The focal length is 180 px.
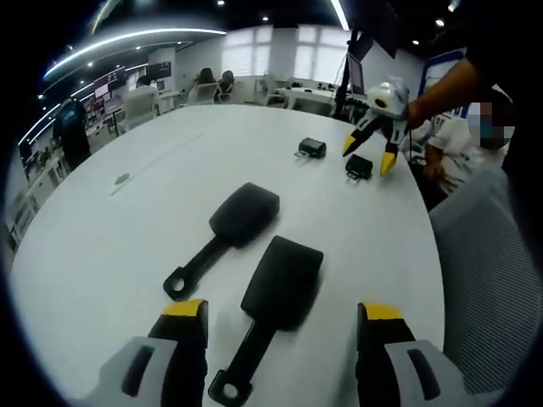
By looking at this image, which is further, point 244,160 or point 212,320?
point 244,160

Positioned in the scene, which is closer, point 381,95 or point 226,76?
point 381,95

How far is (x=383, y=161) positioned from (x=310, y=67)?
15.474 ft

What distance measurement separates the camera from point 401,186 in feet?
1.076

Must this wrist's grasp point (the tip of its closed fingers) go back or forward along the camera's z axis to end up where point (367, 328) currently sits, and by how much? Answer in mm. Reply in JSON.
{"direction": "back", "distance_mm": 39}

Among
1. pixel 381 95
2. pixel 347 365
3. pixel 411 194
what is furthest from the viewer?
pixel 411 194

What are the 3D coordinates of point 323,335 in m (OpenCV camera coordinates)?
(0.039, 0.103, 0.133)

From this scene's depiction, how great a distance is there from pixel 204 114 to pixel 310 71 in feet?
14.234

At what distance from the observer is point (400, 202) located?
0.931 feet

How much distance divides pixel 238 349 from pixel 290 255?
3.70 inches

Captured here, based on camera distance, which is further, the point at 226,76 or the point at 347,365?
the point at 226,76

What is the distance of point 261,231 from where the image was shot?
21.2 centimetres

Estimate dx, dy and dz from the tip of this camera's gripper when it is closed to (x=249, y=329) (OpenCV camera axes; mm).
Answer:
(-30, 36, 18)

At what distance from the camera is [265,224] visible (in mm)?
213

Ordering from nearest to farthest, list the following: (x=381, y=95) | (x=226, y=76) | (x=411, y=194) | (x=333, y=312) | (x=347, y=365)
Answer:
(x=347, y=365) < (x=333, y=312) < (x=381, y=95) < (x=411, y=194) < (x=226, y=76)

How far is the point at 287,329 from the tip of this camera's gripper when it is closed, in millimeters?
42

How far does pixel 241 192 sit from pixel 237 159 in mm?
150

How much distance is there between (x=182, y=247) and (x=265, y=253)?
4.09 inches

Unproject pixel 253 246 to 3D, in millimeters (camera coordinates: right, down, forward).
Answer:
(-29, 30, 196)

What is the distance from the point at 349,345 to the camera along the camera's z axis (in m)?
0.125

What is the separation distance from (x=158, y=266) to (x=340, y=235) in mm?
221

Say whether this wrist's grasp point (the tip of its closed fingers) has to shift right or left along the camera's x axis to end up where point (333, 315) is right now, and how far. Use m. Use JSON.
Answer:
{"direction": "right", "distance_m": 0.046}

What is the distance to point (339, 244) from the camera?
20.7 cm

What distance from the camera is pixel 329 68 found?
3.143m

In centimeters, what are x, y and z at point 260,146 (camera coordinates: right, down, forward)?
(-4.4, -16.6, 38.4)

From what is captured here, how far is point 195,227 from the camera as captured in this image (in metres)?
0.207

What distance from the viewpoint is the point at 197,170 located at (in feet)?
0.979
